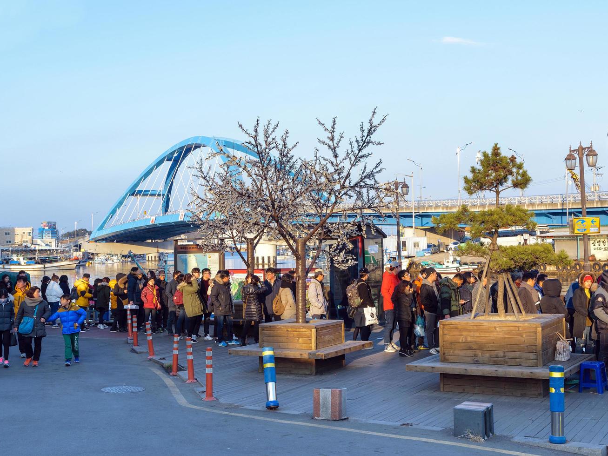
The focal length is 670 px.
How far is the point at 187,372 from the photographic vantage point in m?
12.7

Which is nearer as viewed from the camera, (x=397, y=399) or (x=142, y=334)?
(x=397, y=399)

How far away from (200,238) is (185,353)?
27.6 feet

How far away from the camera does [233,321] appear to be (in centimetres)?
1728

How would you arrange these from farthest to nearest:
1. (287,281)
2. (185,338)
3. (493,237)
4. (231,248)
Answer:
(493,237)
(231,248)
(185,338)
(287,281)

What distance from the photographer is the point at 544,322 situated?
9.57 m

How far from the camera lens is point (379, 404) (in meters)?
9.52

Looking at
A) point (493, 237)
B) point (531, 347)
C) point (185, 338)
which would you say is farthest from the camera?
point (493, 237)

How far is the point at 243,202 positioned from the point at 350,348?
4.18 meters

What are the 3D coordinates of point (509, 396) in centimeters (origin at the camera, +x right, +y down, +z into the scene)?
(297, 244, 962)

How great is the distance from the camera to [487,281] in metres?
12.1

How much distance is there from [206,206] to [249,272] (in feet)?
16.6

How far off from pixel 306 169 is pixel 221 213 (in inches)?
98.8

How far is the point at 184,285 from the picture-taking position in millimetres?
16696

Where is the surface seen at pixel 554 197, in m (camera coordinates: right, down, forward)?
(25.81, -3.14, 68.36)

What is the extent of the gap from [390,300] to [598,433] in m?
7.22

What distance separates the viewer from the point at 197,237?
2323 centimetres

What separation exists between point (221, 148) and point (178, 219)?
57455mm

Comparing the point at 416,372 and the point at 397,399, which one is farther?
the point at 416,372

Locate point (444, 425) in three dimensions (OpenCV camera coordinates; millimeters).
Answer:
(1733, 2428, 8189)

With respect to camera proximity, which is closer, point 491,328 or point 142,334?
point 491,328

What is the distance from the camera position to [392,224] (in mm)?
52010

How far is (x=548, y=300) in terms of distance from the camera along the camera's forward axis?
12.3 m
